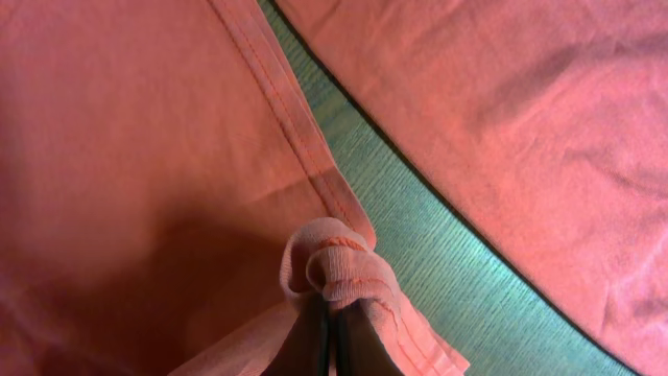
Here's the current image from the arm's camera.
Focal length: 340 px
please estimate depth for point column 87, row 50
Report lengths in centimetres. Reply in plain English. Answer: In this image, the depth of point column 87, row 50 is roughly 16.0 cm.
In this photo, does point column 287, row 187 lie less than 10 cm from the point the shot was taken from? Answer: No
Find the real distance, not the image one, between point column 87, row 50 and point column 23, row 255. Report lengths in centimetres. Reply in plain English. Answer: Measured point to point, point column 87, row 50 and point column 23, row 255 are 10.1 cm apart.
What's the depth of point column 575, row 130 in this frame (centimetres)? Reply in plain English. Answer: Point column 575, row 130 sits 18.4 cm from the camera.
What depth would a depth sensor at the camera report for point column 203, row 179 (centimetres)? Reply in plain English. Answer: Along the camera's viewing axis, point column 203, row 179 is 16.6 cm out.
